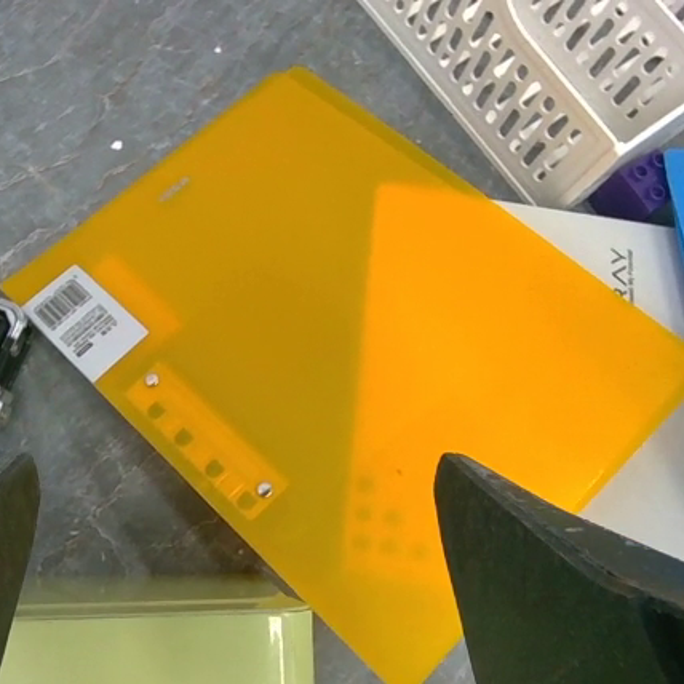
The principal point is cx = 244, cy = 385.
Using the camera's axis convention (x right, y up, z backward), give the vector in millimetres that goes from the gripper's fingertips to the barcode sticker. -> (-82, 49, -241)
